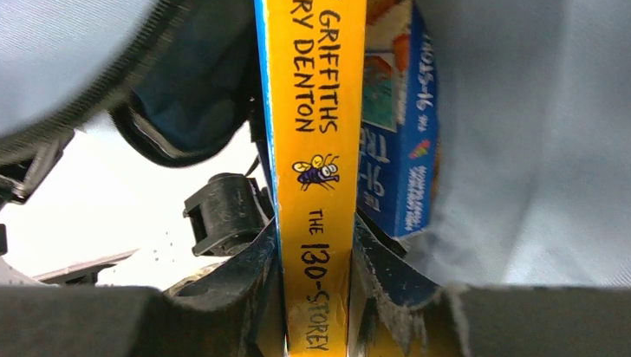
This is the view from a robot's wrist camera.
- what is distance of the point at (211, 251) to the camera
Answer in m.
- Approx. 0.401 m.
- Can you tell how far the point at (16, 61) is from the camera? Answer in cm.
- Approx. 12.5 cm.
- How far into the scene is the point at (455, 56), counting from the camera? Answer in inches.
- Approx. 6.4 in.
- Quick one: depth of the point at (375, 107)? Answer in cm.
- Approx. 18.1 cm.
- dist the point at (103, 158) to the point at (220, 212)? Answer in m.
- Approx. 0.366 m.
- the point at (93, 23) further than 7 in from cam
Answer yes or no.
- No.
